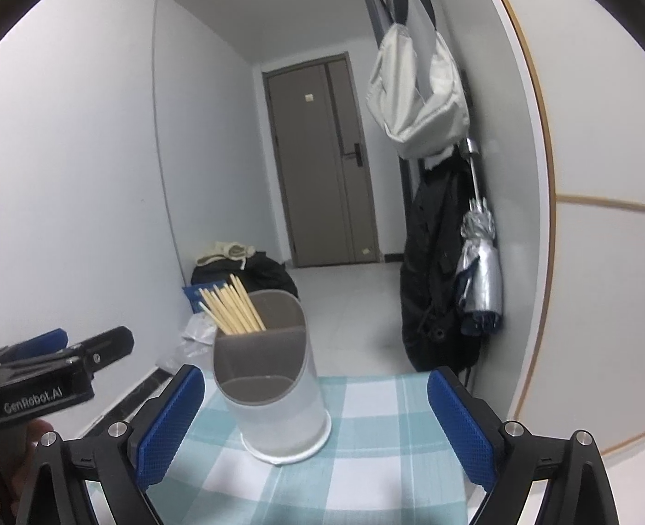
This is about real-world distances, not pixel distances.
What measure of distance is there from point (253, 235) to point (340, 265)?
907 mm

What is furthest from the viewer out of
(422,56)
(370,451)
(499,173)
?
(422,56)

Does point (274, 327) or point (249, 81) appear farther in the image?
point (249, 81)

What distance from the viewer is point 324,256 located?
276.2 cm

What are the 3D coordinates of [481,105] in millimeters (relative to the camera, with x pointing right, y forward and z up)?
(271, 377, 276)

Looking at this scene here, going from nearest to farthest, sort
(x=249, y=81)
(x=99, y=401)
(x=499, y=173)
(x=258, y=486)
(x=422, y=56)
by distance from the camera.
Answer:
(x=258, y=486) < (x=499, y=173) < (x=422, y=56) < (x=99, y=401) < (x=249, y=81)

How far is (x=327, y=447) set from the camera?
11.20 inches

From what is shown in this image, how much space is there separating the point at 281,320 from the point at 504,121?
1.346ft

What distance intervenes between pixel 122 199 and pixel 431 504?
55.43 inches

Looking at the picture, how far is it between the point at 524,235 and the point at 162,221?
4.786ft

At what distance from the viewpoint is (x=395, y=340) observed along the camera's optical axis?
1.27 metres

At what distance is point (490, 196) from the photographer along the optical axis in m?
0.43

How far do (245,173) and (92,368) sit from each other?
7.441 feet

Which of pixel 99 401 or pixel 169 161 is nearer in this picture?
pixel 99 401

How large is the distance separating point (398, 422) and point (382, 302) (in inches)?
57.19

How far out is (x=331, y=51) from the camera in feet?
7.05

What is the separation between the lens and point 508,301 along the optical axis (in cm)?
38.3

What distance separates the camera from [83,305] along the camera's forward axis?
2.601 feet

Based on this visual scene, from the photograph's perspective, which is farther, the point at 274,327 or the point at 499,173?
the point at 499,173

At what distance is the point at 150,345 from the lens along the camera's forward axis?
110.9 centimetres

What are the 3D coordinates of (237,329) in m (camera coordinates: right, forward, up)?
(-0.099, 0.313, -0.077)

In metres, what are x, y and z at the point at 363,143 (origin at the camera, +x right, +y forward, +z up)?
(0.368, 2.359, 1.068)

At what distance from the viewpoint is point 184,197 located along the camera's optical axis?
57.31 inches
